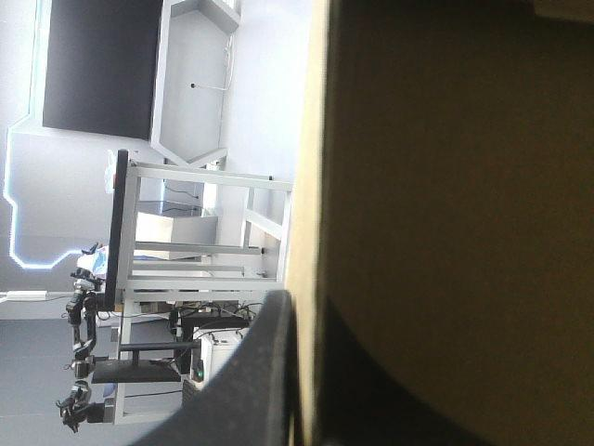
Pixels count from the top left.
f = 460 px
I need to know: is point (242, 375) over 4 centimetres from the camera?
Yep
Estimate how far from the lens point (383, 428) is. Give it in cm. Leave out the unit.
6.1
I'm trying to tell which is farther from the camera, point (372, 400) or point (324, 319).
point (324, 319)
